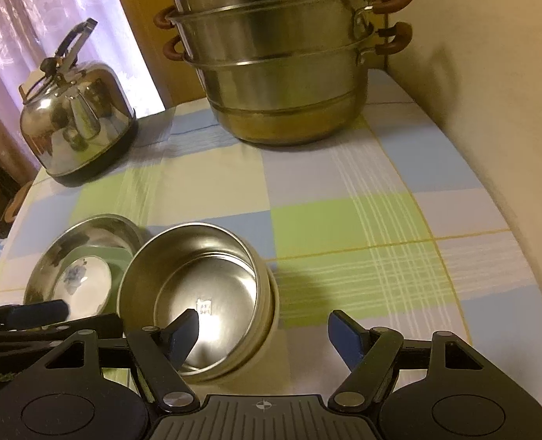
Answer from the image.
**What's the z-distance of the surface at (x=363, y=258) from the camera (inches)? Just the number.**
11.4

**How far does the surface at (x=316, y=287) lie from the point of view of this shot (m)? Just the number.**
0.278

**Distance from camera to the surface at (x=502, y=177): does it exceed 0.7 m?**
no

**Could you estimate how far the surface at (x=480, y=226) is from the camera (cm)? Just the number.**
28.4

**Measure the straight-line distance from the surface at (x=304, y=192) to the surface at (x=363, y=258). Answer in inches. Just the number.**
4.5

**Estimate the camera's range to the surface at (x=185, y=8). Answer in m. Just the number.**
0.282

